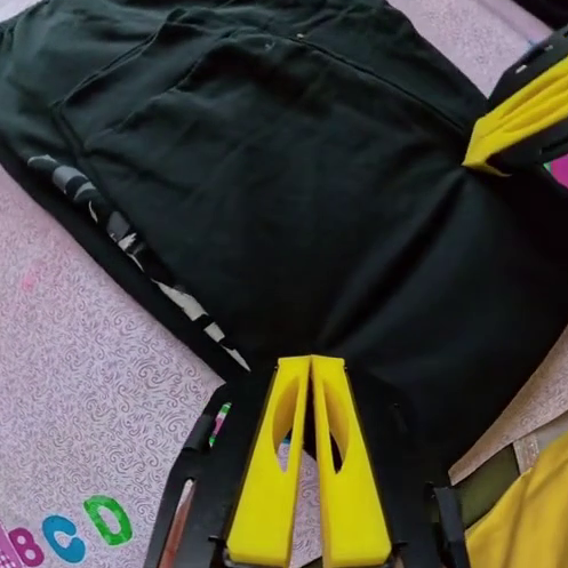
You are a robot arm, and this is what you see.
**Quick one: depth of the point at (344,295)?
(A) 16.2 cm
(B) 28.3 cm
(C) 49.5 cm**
(A) 16.2 cm

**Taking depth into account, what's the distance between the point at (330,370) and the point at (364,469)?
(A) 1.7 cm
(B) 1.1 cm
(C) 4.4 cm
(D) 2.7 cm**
(C) 4.4 cm

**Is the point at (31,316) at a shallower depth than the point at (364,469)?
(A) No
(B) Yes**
(A) No

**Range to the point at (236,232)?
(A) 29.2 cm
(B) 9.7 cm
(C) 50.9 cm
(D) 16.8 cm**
(D) 16.8 cm

